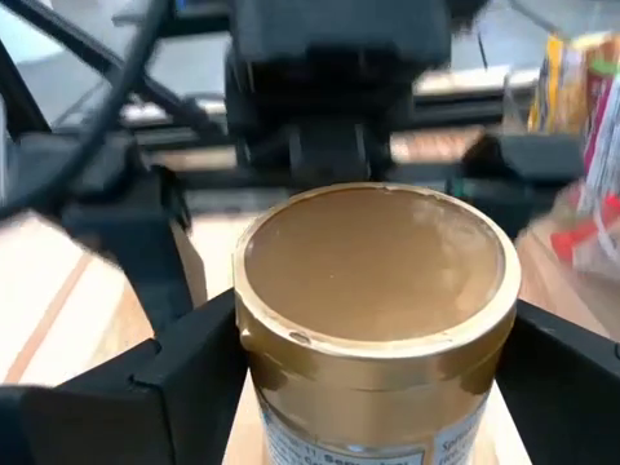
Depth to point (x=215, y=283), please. Roughly 35.5 centimeters.
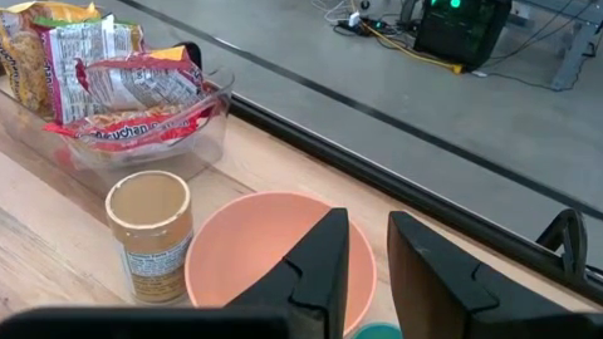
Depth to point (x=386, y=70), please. Roughly 256.8 centimeters.
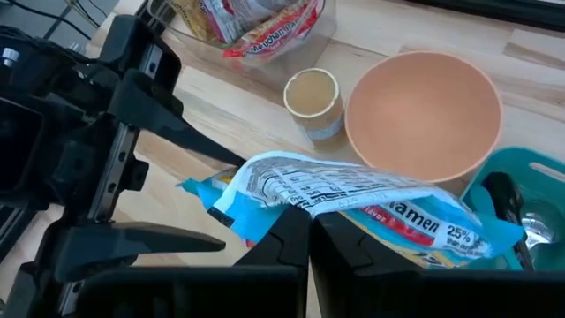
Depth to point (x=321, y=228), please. Roughly 7.9 centimeters.
